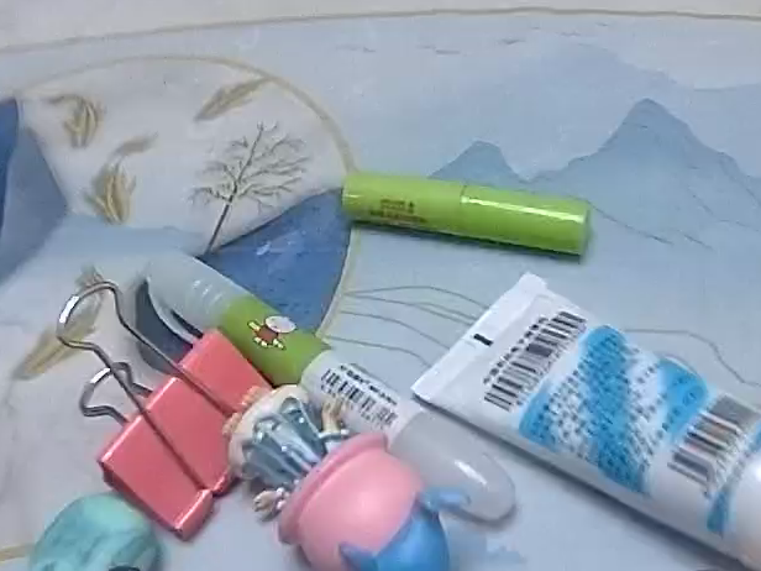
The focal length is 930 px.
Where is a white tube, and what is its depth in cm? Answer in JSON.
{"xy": [635, 423], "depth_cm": 22.7}
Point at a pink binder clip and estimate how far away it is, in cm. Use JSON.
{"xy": [168, 451], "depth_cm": 24.7}
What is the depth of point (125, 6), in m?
0.43
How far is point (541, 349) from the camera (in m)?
0.26
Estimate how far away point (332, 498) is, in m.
0.22
